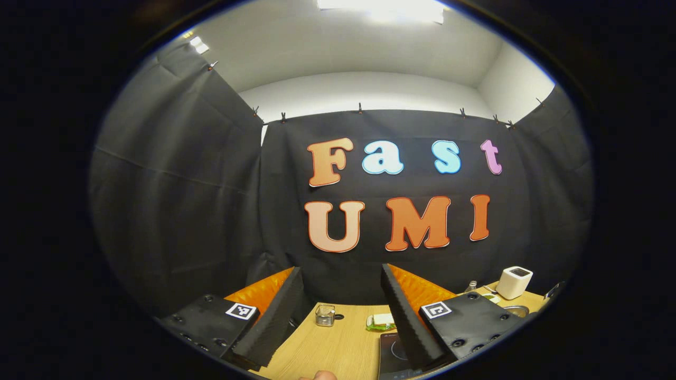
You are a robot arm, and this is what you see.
Say the depth of the surface at (268, 74). Round it. Reply in plain English.
=> It's about 2.3m away.
Camera distance of the surface at (390, 84)? Round it. Reply in plain English.
=> Maybe 2.1m.
From the camera, how far is the surface at (348, 94)? Round it. Reply in plain English.
=> Maybe 2.2m.
How far would I have to move to get from the surface at (348, 94) to the surface at (390, 84) in a straight line? Round it. Reply in plain English.
=> About 0.7m.
